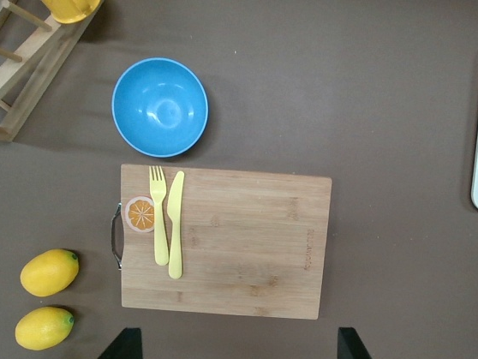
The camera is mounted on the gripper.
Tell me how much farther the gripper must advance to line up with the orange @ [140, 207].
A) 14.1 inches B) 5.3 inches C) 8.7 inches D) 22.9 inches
A
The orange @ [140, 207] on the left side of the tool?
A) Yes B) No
A
